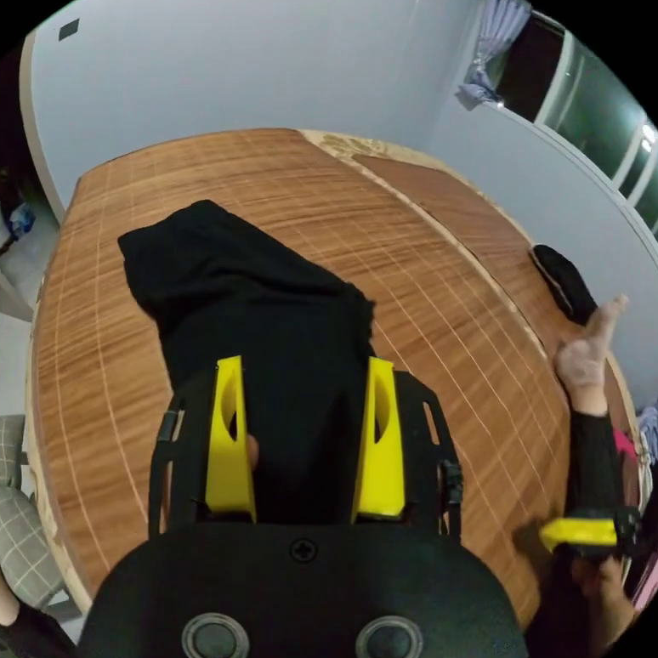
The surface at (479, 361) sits 32.4 centimeters from the camera.
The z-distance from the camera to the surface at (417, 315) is 33.5 centimeters.
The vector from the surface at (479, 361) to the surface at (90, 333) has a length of 52.5 centimeters.
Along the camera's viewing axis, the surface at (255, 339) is 24.1 centimeters out.
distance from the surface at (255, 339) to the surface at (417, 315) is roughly 22.6 centimeters
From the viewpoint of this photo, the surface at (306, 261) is 32.6 centimeters away.
